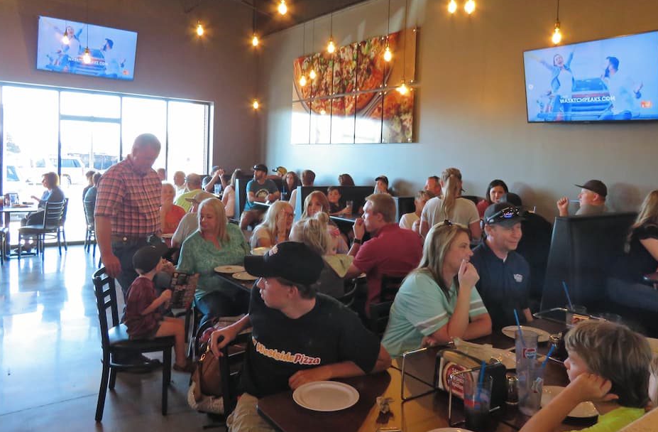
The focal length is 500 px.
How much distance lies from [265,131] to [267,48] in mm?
1868

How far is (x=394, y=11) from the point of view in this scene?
8182 mm

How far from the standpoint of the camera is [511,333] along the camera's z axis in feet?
7.47

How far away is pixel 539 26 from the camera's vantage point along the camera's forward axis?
6.25 m

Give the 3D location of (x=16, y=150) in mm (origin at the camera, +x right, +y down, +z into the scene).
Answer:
(-5647, -1175, 8932)

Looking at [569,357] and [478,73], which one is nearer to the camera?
[569,357]

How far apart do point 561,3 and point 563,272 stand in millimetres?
3698

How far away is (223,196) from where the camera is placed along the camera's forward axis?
316 inches

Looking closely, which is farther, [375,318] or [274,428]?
[375,318]

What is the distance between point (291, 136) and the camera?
1069 centimetres

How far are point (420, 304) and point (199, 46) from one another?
9.85 metres

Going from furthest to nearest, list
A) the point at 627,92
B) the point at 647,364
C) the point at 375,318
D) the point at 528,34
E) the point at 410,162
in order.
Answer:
the point at 410,162 → the point at 528,34 → the point at 627,92 → the point at 375,318 → the point at 647,364

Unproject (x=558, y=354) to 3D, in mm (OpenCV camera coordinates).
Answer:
(945, 569, 2077)

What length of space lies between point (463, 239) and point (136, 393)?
8.16ft

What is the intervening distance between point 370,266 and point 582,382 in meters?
2.15

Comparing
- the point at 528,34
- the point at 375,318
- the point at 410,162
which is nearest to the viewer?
the point at 375,318

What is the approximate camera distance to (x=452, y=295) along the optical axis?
2383mm

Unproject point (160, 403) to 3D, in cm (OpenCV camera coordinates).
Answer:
(-111, 124, 327)

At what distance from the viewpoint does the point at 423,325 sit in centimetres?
223

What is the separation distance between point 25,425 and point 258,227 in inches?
87.1

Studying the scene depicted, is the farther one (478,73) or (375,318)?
(478,73)

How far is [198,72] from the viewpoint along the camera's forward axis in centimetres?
1069

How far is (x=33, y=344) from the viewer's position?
423cm
